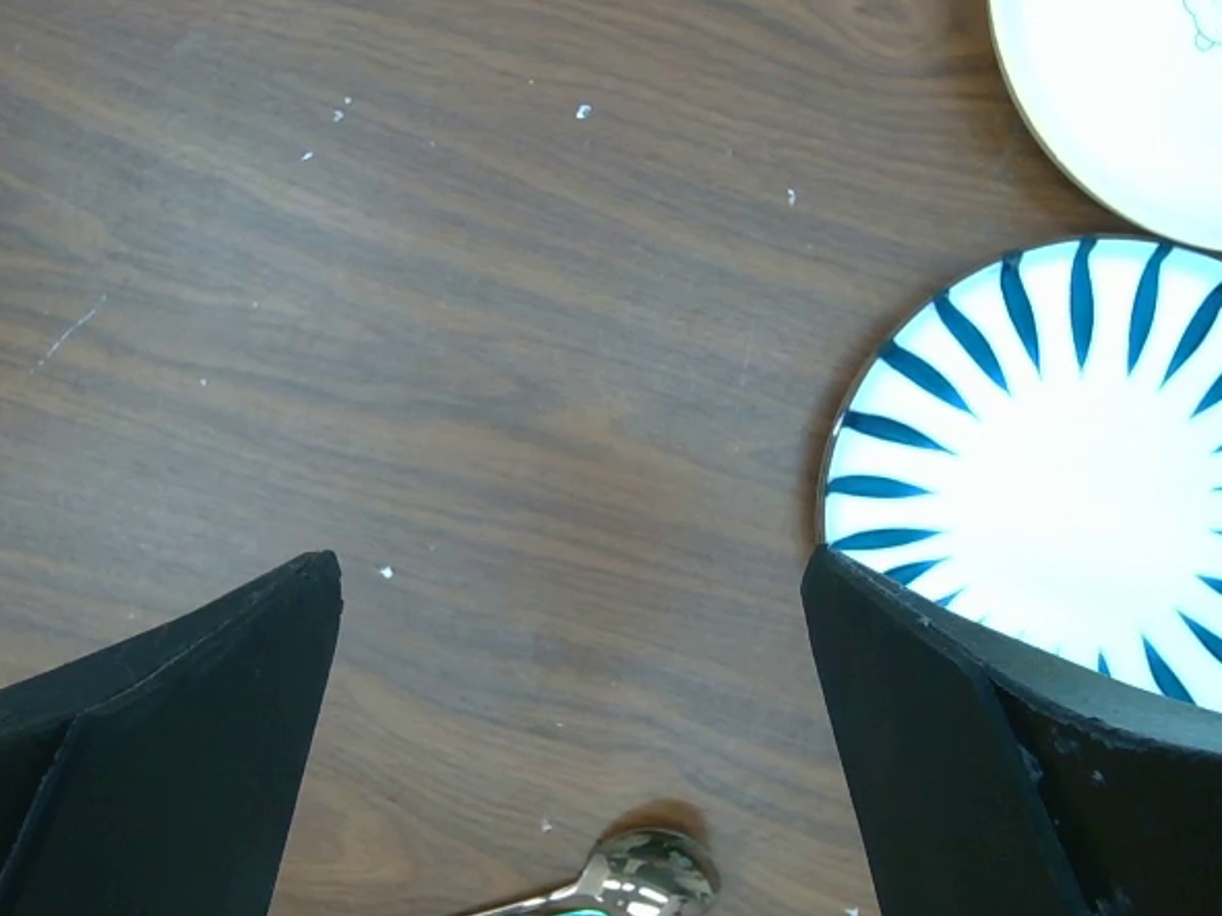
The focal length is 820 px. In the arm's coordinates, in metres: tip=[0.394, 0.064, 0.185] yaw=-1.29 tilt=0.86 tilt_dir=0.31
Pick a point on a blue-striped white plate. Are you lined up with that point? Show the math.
Blue-striped white plate: pixel (1057, 478)
Where the gripper would land if it went straight down: (589, 508)
Error right in the image ≈ 0.179 m
Error up in the image ≈ 0.012 m
Image right, in the arm's axes = (cos(yaw), sin(yaw)) = (cos(-1.29), sin(-1.29)) = (0.277, -0.961)
Image up, in the arm's axes = (-sin(yaw), cos(yaw)) = (0.961, 0.277)
Move = error right × image right + error up × image up = 0.179 × (0.277, -0.961) + 0.012 × (0.961, 0.277) = (0.061, -0.169) m
Goal = tip + move = (0.394, 0.064) + (0.061, -0.169) = (0.455, -0.105) m
Length of the move = √(0.061² + (-0.169)²) = 0.180 m
Lined up (within 0.02 m)? 0.180 ≥ 0.02, so no
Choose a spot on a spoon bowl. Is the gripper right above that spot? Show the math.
Spoon bowl: pixel (652, 871)
Where the gripper would land if it went straight down: (589, 508)
Error right in the image ≈ 0.025 m
Error up in the image ≈ -0.138 m
Image right, in the arm's axes = (cos(yaw), sin(yaw)) = (cos(-1.29), sin(-1.29)) = (0.277, -0.961)
Image up, in the arm's axes = (-sin(yaw), cos(yaw)) = (0.961, 0.277)
Move = error right × image right + error up × image up = 0.025 × (0.277, -0.961) + (-0.138) × (0.961, 0.277) = (-0.126, -0.062) m
Goal = tip + move = (0.394, 0.064) + (-0.126, -0.062) = (0.268, 0.002) m
Length of the move = √((-0.126)² + (-0.062)²) = 0.140 m
Lined up (within 0.02 m)? 0.140 ≥ 0.02, so no
